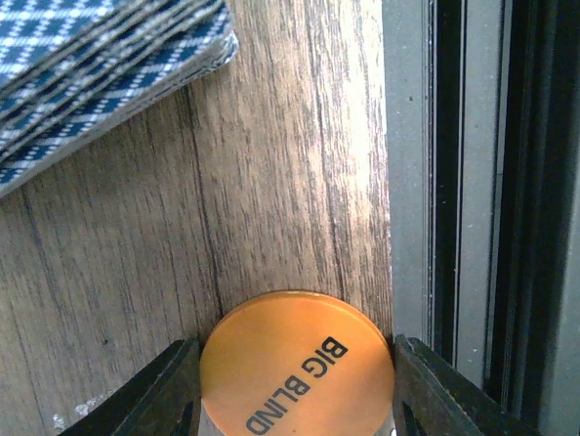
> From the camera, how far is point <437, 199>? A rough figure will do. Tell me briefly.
Approximately 4 in.
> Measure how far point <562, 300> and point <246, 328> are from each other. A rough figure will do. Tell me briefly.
Best guess: 3 in.
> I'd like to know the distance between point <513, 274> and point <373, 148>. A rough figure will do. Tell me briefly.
I get 2 in.
